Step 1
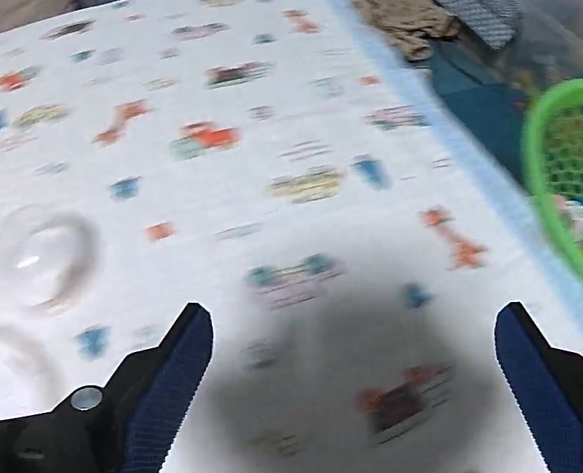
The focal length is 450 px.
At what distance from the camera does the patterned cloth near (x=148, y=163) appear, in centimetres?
29.5
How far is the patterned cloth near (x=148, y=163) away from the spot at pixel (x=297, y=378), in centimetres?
17.5
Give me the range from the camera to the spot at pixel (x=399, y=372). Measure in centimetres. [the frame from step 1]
22.2
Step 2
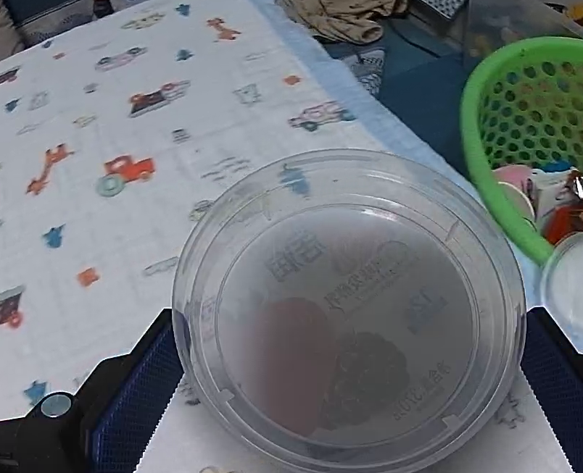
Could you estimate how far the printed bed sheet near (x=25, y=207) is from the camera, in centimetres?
28.5
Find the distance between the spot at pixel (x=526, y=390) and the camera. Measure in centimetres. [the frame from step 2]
20.5
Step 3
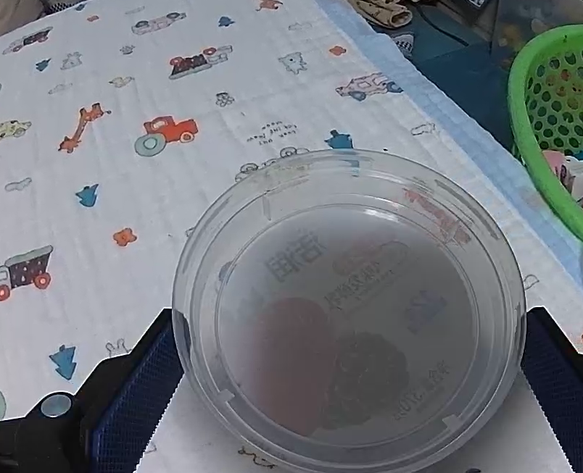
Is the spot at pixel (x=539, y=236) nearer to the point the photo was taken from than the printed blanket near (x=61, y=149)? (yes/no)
Yes.
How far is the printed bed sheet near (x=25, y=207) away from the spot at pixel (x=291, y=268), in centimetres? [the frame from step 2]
24.6
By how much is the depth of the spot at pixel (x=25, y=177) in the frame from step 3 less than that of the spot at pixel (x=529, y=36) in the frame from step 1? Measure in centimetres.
46.5
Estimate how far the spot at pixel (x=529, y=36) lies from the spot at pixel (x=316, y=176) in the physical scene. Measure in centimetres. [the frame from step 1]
72.5
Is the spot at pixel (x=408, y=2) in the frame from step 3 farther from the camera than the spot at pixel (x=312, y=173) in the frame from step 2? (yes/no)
Yes.
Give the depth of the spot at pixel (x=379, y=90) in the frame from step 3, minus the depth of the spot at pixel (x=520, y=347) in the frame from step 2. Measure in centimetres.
19.7
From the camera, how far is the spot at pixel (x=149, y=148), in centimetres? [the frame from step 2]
31.5
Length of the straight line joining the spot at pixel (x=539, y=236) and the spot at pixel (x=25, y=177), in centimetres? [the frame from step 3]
33.9
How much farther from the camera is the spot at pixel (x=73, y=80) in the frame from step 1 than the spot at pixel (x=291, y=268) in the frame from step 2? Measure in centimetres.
20.8
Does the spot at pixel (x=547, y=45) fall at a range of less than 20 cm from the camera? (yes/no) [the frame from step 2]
No.
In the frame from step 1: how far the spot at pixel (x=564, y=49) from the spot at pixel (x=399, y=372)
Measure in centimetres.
75.4
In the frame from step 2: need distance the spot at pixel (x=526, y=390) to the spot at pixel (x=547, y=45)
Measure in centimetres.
30.5
